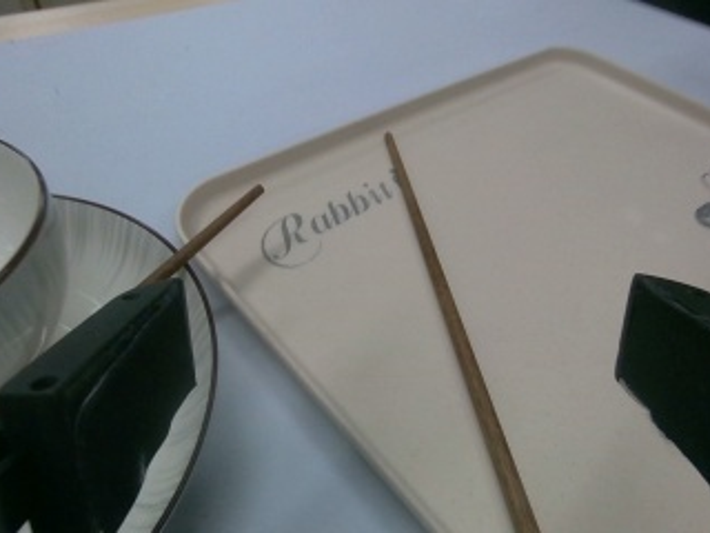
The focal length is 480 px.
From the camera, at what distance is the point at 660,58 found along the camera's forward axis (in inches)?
17.56

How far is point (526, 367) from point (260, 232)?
13.8cm

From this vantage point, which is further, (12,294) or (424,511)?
(424,511)

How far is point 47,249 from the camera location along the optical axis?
140mm

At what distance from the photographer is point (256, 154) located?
0.285 meters

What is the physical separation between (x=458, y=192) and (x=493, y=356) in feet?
0.355

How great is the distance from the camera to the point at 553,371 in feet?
0.666

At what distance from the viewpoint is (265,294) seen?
21.4cm

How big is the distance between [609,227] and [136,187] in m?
0.261

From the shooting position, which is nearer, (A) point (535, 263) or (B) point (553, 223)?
(A) point (535, 263)

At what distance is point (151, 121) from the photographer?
0.971 feet

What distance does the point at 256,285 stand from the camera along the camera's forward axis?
8.56 inches

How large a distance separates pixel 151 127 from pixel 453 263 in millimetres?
198

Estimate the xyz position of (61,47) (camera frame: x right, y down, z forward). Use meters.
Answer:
(-0.211, -0.157, 0.344)

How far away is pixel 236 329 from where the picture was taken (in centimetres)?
20.3

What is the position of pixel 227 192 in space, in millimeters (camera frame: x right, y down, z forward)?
(-67, -39, 253)

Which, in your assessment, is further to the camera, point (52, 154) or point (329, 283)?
point (52, 154)
